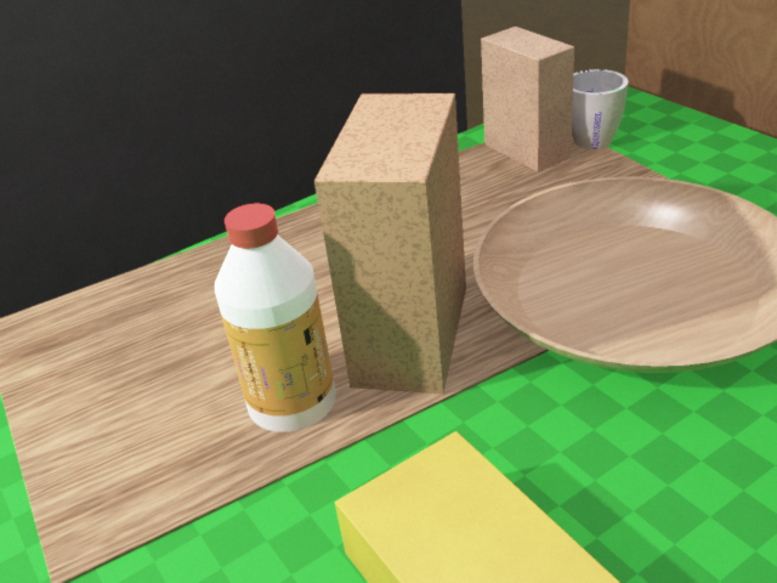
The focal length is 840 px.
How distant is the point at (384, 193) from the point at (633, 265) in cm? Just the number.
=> 26.9
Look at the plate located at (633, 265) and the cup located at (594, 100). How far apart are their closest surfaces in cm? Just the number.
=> 10.5
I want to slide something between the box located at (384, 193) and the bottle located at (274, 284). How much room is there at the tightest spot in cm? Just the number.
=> 1.0
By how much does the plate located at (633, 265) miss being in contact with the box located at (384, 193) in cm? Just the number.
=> 0.7
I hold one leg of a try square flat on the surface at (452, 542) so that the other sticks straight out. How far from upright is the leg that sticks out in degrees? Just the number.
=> 0
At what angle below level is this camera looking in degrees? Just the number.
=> 36
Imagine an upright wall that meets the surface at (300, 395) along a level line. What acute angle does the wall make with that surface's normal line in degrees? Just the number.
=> 90
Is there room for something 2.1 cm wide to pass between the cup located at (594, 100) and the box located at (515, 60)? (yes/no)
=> no
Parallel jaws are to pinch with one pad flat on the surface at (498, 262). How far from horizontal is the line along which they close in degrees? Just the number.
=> 50
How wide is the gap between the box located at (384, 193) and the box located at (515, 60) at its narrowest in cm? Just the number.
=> 19.7
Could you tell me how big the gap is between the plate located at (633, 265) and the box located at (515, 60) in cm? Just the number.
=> 8.3
